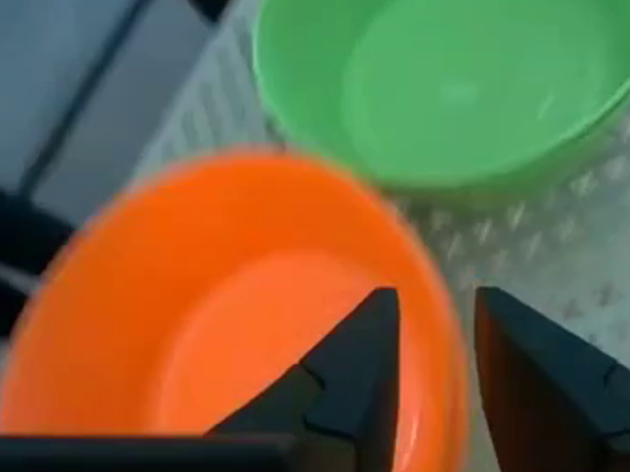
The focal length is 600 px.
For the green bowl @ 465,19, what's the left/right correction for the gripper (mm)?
18 to the right
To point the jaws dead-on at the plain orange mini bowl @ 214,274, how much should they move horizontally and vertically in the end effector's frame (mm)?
62 to the left and 24 down
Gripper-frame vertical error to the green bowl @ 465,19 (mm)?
48 up
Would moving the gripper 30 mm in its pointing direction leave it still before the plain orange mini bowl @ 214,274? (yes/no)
yes
